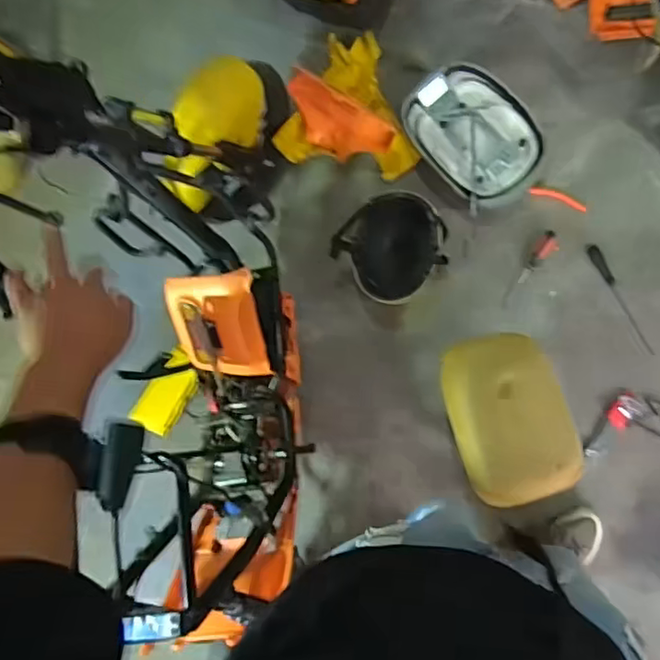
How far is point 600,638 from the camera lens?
1.680 feet

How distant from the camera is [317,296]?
5.232ft

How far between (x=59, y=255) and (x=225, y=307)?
0.528 meters

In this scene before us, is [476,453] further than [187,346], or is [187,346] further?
[187,346]

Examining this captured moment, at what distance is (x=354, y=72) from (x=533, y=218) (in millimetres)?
621

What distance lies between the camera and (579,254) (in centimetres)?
137.3

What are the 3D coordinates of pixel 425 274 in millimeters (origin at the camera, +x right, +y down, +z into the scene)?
(231, -125, 1347)

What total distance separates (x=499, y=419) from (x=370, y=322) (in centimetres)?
42.7

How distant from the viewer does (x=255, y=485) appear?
1200 millimetres

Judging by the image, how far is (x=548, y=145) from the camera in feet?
4.547

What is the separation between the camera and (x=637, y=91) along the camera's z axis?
1407mm

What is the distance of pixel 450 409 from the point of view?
115.3cm

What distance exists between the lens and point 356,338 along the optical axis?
1402 mm

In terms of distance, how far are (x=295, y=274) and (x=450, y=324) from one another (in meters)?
0.456

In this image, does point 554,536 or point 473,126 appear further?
point 473,126

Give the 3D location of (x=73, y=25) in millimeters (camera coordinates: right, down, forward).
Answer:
(-729, -895, 1971)

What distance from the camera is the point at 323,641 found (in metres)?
0.526

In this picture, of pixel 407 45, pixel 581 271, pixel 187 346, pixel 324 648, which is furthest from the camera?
pixel 407 45

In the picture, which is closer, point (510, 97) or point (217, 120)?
point (217, 120)

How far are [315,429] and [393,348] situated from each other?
0.867 ft

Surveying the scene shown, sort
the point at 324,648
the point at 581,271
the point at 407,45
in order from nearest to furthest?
the point at 324,648
the point at 581,271
the point at 407,45

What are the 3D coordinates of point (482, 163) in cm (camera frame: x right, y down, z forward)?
(38.2, -40.1, 141.0)

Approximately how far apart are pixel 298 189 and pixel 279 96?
223 millimetres
